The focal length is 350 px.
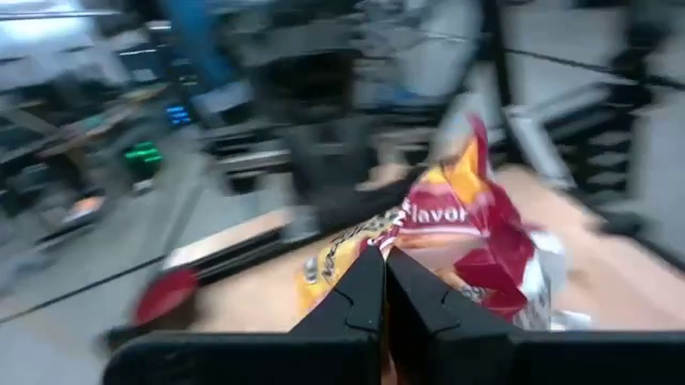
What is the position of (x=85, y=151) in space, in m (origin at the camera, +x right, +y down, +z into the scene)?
(-2.967, -0.505, 3.903)

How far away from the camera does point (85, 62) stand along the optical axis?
14.305 ft

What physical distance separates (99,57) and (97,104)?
2.100ft

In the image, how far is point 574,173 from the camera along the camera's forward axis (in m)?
0.646

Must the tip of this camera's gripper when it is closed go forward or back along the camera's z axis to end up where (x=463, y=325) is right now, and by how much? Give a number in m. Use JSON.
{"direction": "back", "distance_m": 0.051}

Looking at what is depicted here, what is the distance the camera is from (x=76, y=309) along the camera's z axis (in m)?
2.457

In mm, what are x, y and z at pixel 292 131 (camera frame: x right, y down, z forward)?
(-38, -46, 249)

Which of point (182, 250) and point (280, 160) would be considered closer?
point (280, 160)

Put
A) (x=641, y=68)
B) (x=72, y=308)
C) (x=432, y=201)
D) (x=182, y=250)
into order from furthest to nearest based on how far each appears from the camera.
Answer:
1. (x=72, y=308)
2. (x=182, y=250)
3. (x=641, y=68)
4. (x=432, y=201)

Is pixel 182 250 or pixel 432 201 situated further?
pixel 182 250

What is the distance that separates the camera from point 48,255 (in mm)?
3405

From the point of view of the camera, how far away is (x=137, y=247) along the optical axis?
2917mm

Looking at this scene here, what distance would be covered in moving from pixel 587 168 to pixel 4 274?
447.6 centimetres

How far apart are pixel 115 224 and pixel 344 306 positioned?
4.234 m

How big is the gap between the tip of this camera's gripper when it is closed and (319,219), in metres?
0.554

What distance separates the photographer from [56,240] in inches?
139.61

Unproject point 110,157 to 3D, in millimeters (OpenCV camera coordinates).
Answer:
(-2811, -453, 4109)

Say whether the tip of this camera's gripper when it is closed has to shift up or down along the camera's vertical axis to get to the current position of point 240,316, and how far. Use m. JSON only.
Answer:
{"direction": "down", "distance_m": 0.174}

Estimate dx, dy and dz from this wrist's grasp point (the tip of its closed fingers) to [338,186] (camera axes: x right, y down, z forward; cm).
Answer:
(-1.5, -2.5, 12.0)

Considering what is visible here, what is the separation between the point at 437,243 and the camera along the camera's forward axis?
0.366ft

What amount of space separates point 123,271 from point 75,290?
1.362 ft

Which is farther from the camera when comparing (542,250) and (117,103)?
(117,103)

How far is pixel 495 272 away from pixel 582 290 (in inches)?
14.42

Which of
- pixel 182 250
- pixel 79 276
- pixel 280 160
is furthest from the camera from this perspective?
pixel 79 276

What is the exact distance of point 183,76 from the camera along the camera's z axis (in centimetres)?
91.7

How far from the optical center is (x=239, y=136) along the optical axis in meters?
0.259

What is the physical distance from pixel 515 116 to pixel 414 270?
0.578m
